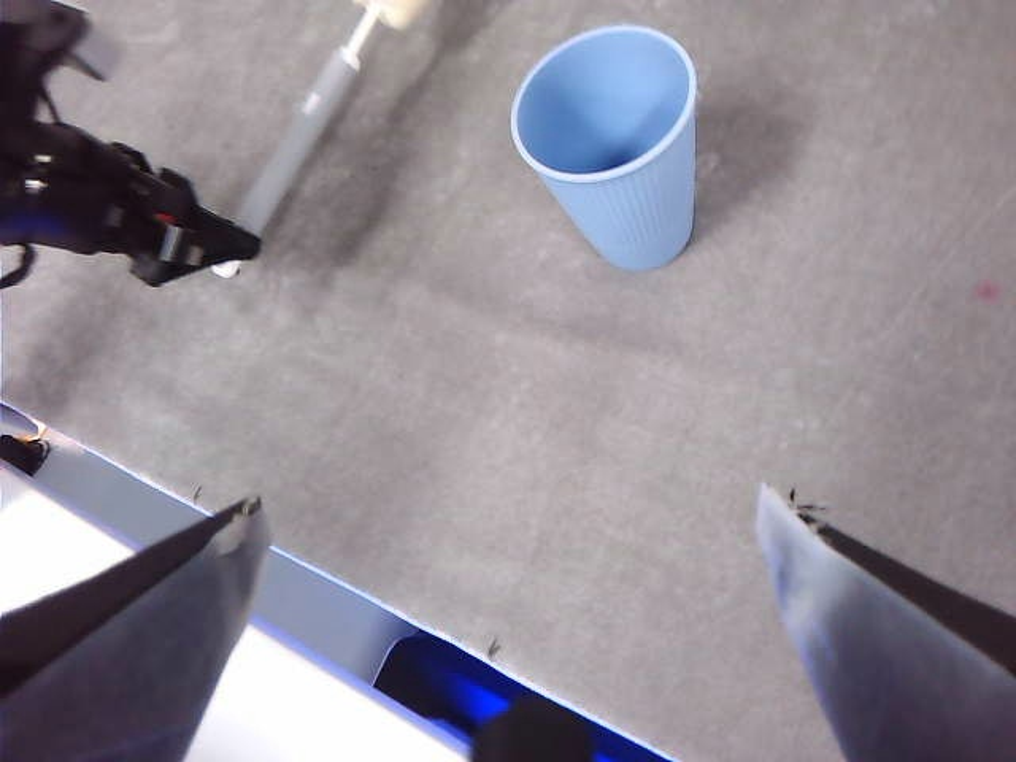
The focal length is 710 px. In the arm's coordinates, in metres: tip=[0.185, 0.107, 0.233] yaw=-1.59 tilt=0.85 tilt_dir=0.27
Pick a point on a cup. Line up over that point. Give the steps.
Cup: at (605, 110)
Going straight down, the gripper lands at: (665, 633)
Gap right in the image ≈ -0.004 m
Gap up in the image ≈ 0.245 m
Image right, in the arm's axes = (cos(yaw), sin(yaw)) = (cos(-1.59), sin(-1.59)) = (-0.019, -1.000)
Image up, in the arm's axes = (-sin(yaw), cos(yaw)) = (1.000, -0.019)
Move = gap right × image right + gap up × image up = -0.004 × (-0.019, -1.000) + 0.245 × (1.000, -0.019) = (0.245, -0.001) m
Goal = tip + move = (0.185, 0.107) + (0.245, -0.001) = (0.430, 0.106) m
Length of the move = √(0.245² + (-0.001)²) = 0.245 m
Lined up before the move (within 0.02 m)? 0.245 ≥ 0.02, so no
